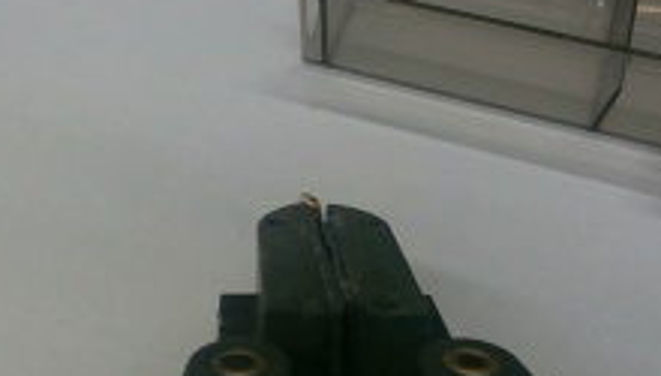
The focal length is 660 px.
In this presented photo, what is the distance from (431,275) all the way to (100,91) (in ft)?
0.34

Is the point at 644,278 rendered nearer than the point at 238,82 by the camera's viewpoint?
Yes

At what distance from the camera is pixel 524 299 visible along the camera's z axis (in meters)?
0.15

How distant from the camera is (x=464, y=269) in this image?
156mm

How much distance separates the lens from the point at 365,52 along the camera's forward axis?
7.15 inches

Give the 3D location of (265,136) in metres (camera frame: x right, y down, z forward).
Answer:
(-0.018, -0.013, 0.174)

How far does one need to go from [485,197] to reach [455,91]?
31 mm

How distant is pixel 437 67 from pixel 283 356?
4.65 inches

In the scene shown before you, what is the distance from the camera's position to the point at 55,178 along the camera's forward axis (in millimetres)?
167

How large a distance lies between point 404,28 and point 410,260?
0.185 feet

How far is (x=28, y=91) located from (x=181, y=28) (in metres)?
0.05

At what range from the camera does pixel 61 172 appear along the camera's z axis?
0.17 m

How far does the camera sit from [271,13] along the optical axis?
197 mm

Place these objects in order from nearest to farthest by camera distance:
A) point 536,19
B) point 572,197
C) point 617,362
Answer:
point 617,362, point 572,197, point 536,19

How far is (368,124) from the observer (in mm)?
177

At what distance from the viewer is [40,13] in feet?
0.65

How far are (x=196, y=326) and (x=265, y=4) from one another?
0.10 metres

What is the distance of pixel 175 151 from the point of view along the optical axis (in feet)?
0.56

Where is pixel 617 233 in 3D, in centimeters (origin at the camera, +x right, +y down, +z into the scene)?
(6.7, 1.1, 16.1)

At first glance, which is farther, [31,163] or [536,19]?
[536,19]

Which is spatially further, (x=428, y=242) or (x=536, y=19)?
(x=536, y=19)

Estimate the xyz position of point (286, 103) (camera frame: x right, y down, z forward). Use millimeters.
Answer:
(-12, -23, 180)

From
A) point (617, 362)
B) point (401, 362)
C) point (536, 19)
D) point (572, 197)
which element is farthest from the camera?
point (536, 19)
